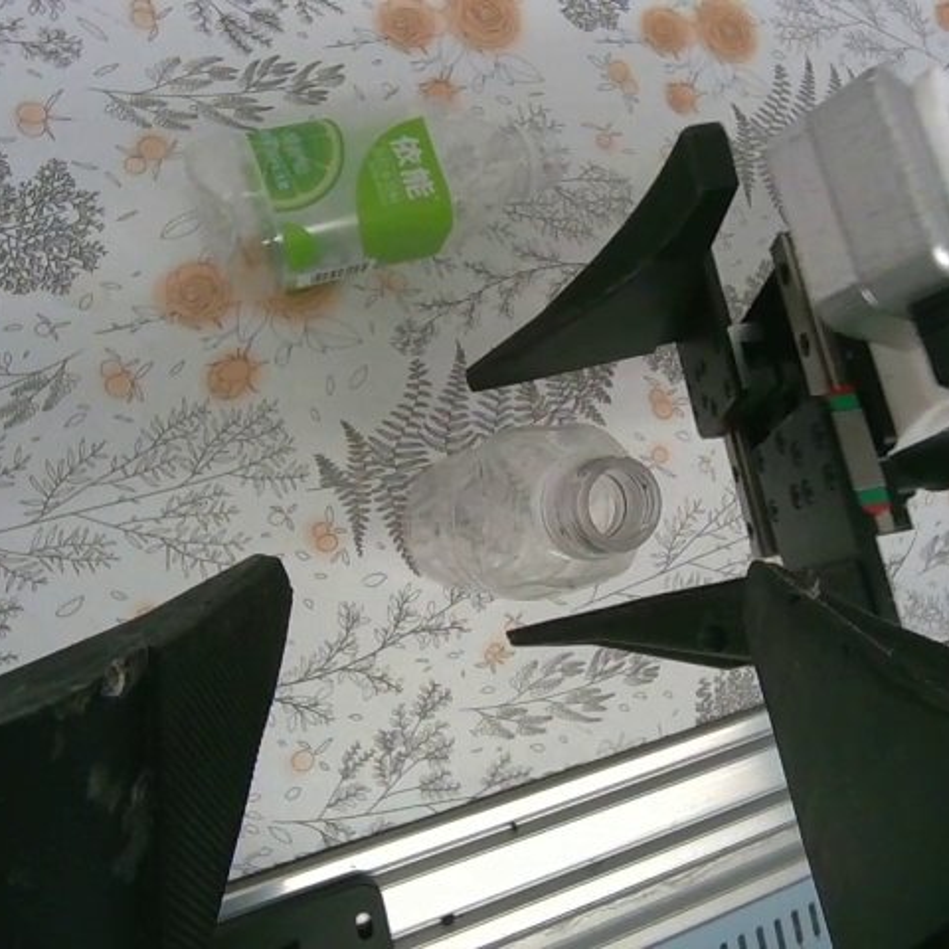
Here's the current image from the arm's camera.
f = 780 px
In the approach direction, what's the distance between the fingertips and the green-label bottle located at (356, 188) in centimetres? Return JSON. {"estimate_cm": 20.3}
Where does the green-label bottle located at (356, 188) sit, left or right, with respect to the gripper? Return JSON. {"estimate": "left"}
